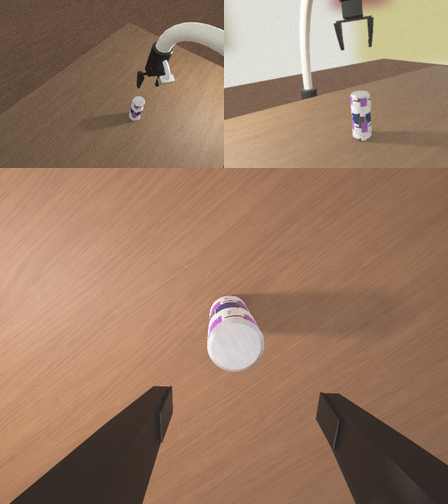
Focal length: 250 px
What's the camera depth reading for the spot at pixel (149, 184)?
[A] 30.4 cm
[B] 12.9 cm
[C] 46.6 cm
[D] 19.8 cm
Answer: A
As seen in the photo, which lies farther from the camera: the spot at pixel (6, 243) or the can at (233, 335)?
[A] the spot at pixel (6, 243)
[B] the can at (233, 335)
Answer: A
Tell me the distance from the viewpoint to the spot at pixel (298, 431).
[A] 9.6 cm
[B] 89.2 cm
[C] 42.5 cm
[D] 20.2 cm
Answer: C
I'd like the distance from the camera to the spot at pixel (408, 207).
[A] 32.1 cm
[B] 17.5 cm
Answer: A
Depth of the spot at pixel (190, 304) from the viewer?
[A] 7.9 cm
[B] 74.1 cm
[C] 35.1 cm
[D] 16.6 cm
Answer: C
